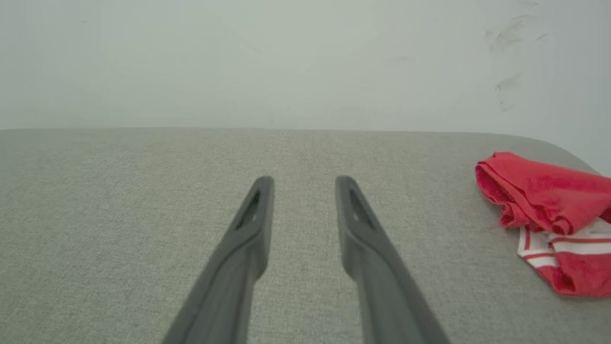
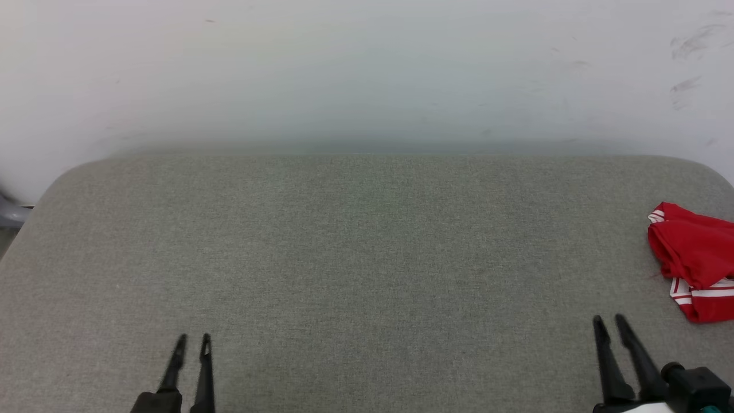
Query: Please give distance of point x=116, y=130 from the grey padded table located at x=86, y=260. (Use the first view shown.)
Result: That's roughly 34.1 cm.
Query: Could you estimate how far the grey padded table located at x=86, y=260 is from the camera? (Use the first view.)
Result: Looks like 25.2 cm.
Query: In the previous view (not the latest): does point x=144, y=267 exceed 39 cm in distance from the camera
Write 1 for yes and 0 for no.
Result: 0
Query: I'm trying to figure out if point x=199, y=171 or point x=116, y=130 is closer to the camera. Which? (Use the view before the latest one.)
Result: Closer: point x=199, y=171
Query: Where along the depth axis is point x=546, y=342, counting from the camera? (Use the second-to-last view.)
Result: Looks like 19.3 cm.
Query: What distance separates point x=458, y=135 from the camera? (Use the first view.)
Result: Estimated at 45.4 cm.
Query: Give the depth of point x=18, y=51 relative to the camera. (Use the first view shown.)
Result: Depth: 67.1 cm.
